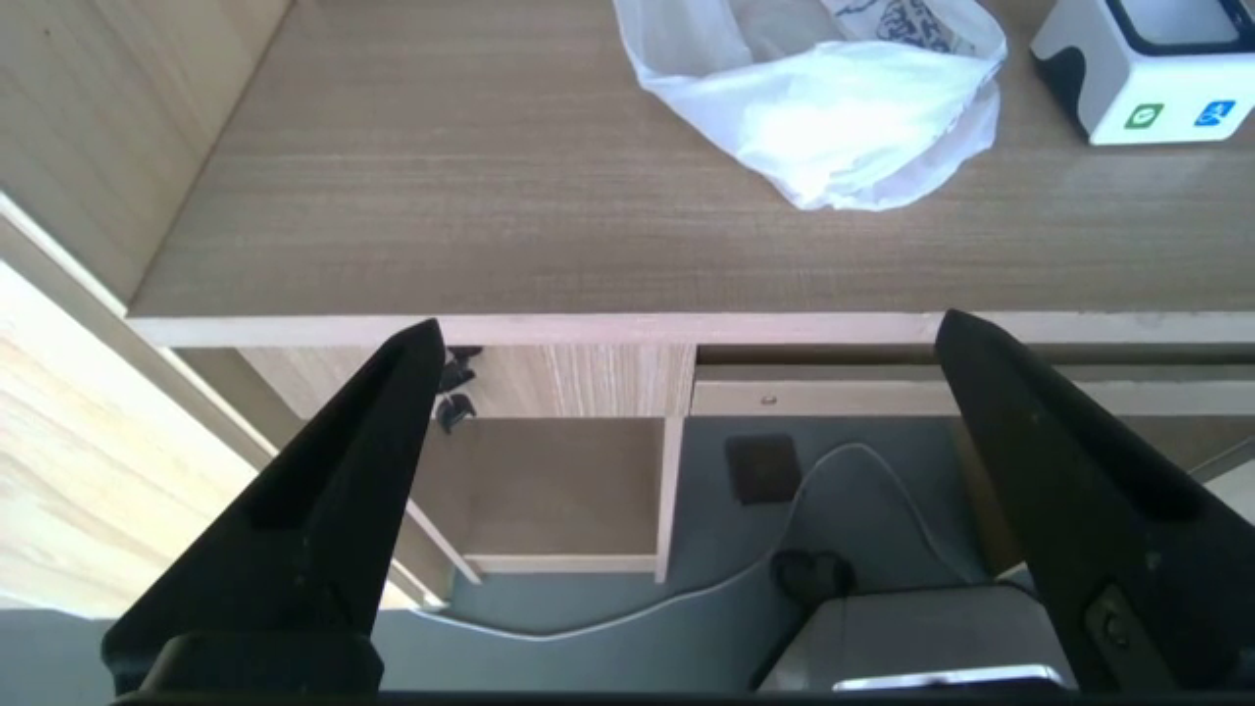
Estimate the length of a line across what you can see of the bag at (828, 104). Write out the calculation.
Actual size ≈ 20.9 cm
Edge pixels: (667, 104), (999, 104)
Size in the image = 999 - 667 = 332 px
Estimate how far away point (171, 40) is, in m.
0.390
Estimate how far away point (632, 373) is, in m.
0.443
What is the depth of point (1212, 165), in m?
0.435
